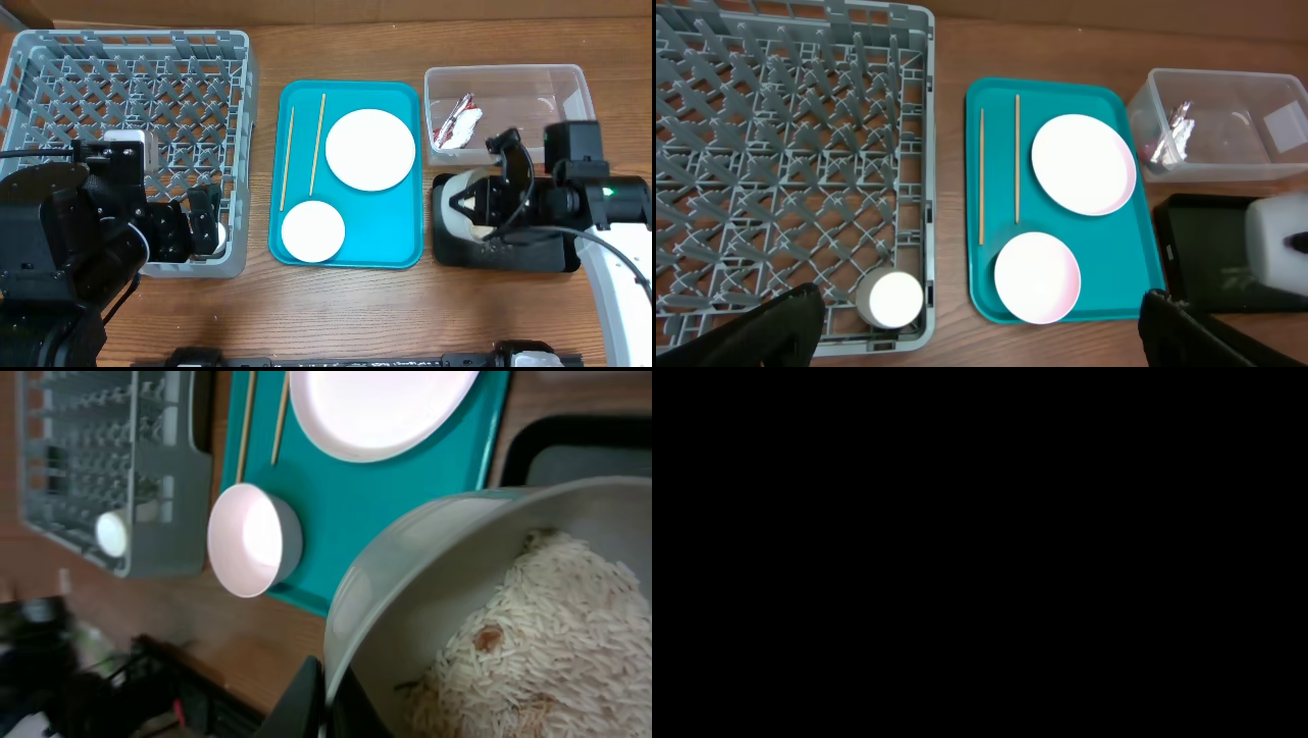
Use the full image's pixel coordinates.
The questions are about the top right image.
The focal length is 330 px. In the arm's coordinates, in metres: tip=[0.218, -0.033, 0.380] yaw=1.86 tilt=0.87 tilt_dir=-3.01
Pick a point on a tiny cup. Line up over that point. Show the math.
Tiny cup: at (895, 299)
Going straight down, the gripper lands at: (931, 317)
Gap right in the image ≈ -0.040 m
Gap up in the image ≈ 0.017 m
Image right, in the arm's axes = (cos(yaw), sin(yaw)) = (cos(1.86), sin(1.86)) = (-0.285, 0.958)
Image up, in the arm's axes = (-sin(yaw), cos(yaw)) = (-0.958, -0.285)
Move = gap right * image right + gap up * image up = -0.040 * (-0.285, 0.958) + 0.017 * (-0.958, -0.285) = (-0.005, -0.043) m
Goal = tip + move = (0.218, -0.033) + (-0.005, -0.043) = (0.213, -0.076) m
Distance to move = sqrt((-0.005)^2 + (-0.043)^2) = 0.043 m
Lined up before moving (within 0.02 m)? 0.043 >= 0.02, so no
